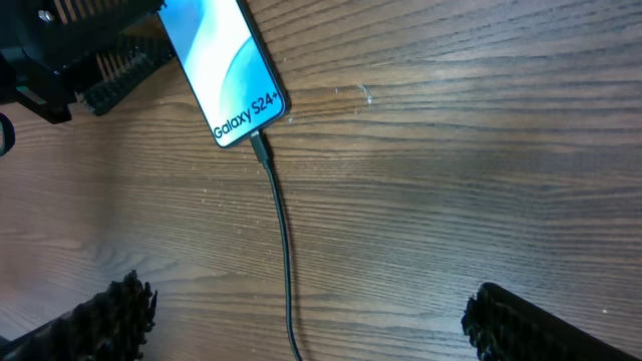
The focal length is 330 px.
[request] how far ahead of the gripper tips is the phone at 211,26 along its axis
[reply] 0.190 meters
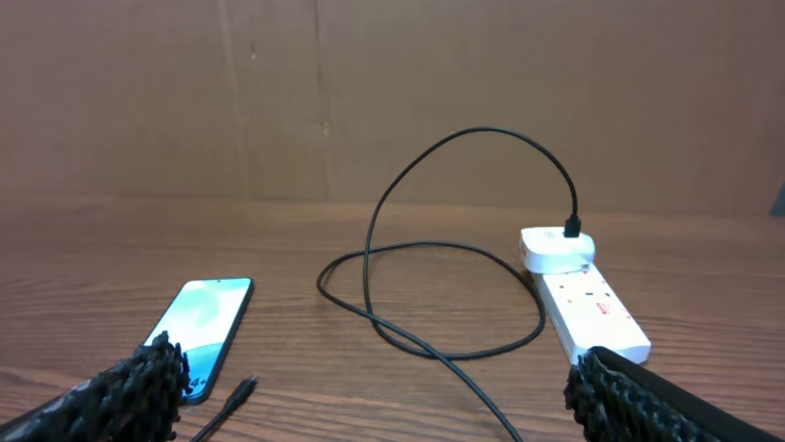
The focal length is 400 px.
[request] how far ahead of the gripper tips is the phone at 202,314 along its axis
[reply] 0.234 meters
